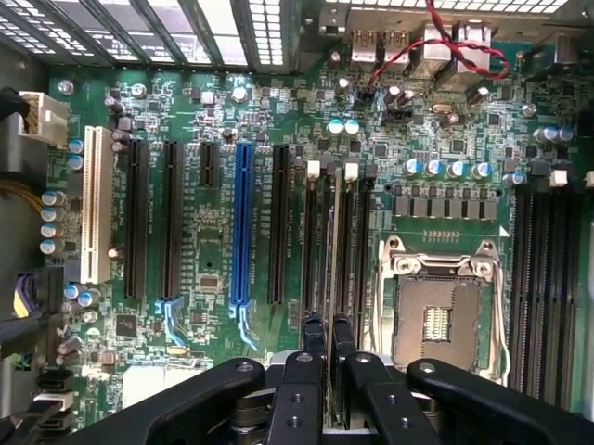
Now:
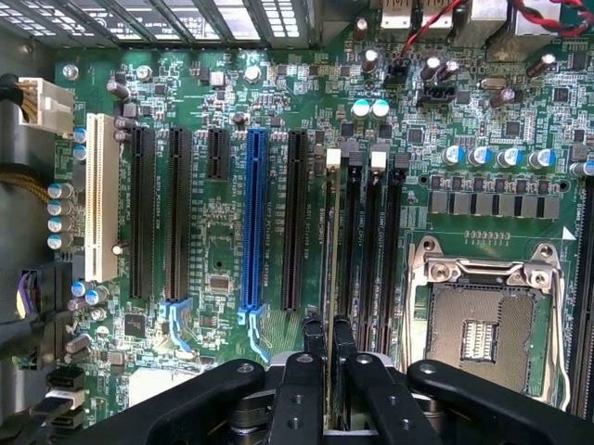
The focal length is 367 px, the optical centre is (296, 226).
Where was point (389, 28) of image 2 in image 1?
[358, 61]
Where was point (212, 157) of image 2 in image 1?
[204, 167]
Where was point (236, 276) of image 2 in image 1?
[225, 275]
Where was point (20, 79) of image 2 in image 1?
[21, 93]
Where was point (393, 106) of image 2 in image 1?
[361, 125]
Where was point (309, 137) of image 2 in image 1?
[290, 151]
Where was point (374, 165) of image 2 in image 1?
[348, 175]
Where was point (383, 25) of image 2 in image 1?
[353, 58]
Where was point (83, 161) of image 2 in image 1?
[78, 170]
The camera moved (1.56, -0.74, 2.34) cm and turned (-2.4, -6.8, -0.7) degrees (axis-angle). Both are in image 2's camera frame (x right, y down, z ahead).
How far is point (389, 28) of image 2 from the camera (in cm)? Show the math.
Same point in image 1: (358, 61)
Lens distortion: small
Corrected for the turn = (358, 61) rotated by (2.4, 6.8, 0.7) degrees = (408, 38)
Parallax in x = 408 - 389 = 19 px
Pixels from centre = 408 - 296 = 112 px
Depth = (focal length · move right - pixels from centre · move ahead) / parallax = (367 · 1.56 - 112 · 2.34) / 19 = (572.52 - 262.08) / 19 = 310.44 / 19 = 16.3 cm
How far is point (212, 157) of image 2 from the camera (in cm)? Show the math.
Same point in image 1: (204, 167)
Lens distortion: small
Corrected for the turn = (204, 167) rotated by (2.4, 6.8, 0.7) degrees = (249, 152)
Parallax in x = 249 - 212 = 37 px
Pixels from centre = 249 - 296 = -47 px
Depth = (focal length · move right - pixels from centre · move ahead) / parallax = (367 · 1.56 - (-47) · 2.34) / 37 = (572.52 - (-109.98)) / 37 = 682.5 / 37 = 18.4 cm
